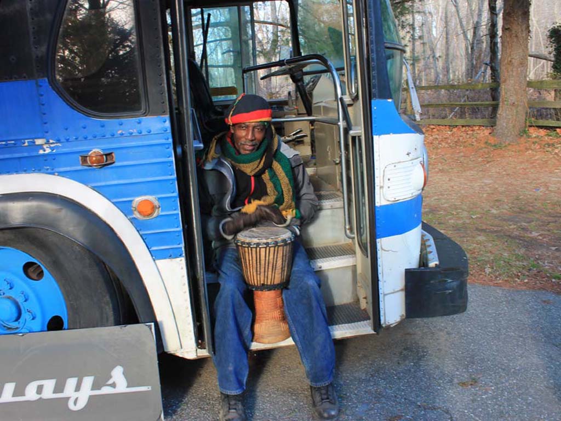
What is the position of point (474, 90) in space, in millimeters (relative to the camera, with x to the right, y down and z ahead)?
(5032, -3125, 14148)

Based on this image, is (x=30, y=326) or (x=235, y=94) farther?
(x=235, y=94)

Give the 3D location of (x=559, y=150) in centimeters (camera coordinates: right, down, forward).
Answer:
(509, -109, 993)

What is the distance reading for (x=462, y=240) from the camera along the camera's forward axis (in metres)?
5.51

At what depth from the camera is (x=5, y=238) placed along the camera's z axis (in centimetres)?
255

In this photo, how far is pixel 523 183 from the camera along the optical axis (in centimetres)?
816

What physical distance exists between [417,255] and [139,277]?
4.91ft

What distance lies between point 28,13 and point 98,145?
619mm

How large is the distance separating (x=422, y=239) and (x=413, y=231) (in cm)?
36

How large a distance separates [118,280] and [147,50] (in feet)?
3.59

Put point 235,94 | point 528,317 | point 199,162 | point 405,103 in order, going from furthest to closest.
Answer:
point 405,103
point 235,94
point 528,317
point 199,162

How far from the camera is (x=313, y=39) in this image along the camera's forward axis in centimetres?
427

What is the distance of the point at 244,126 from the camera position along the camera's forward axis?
9.91 feet

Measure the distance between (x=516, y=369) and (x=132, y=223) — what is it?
7.58 feet

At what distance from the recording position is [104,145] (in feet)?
8.07

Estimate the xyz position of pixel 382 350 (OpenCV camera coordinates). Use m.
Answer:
(0.64, 0.88, 3.45)

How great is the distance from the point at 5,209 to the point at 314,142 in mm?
2814

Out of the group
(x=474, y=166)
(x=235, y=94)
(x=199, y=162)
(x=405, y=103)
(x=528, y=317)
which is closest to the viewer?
(x=199, y=162)

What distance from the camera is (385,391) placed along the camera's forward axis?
2.97 meters

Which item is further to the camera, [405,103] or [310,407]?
[405,103]

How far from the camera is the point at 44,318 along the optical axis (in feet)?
8.87

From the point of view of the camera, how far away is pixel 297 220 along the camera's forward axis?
3.19m

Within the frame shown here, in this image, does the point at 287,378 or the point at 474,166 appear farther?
the point at 474,166
